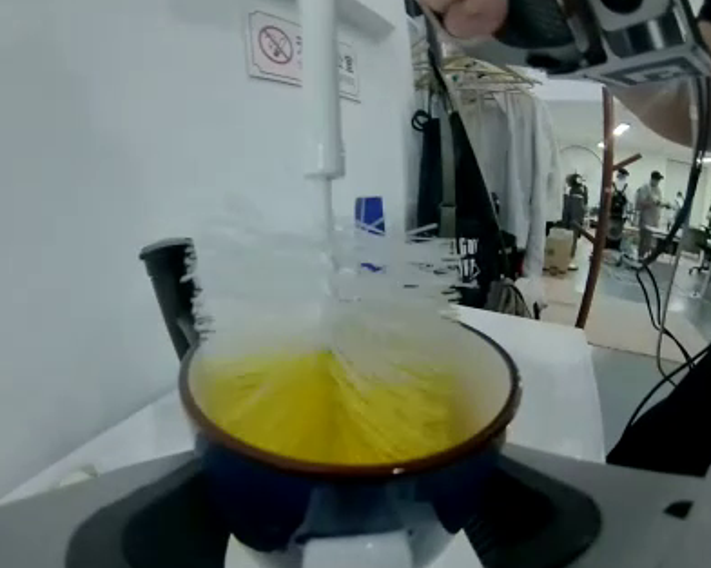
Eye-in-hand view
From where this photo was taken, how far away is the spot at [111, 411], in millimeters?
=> 221 millimeters
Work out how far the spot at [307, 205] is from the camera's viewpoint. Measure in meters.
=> 0.437 meters
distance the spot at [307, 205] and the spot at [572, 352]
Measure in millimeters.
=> 441 millimeters
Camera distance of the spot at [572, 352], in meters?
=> 0.303 meters
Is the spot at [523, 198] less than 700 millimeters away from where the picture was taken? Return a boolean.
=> false
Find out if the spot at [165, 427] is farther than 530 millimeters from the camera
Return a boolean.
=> false
